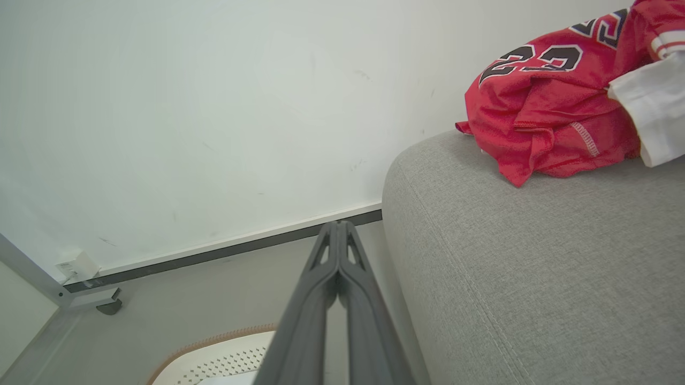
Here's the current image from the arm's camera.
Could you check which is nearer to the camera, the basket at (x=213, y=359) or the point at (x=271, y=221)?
the basket at (x=213, y=359)

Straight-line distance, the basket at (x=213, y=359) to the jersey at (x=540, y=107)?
about 24 in

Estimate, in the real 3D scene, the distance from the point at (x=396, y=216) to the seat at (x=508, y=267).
about 8 in

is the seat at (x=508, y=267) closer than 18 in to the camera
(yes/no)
yes

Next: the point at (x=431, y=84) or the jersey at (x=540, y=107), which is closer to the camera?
the jersey at (x=540, y=107)

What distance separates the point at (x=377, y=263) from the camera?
about 27 in

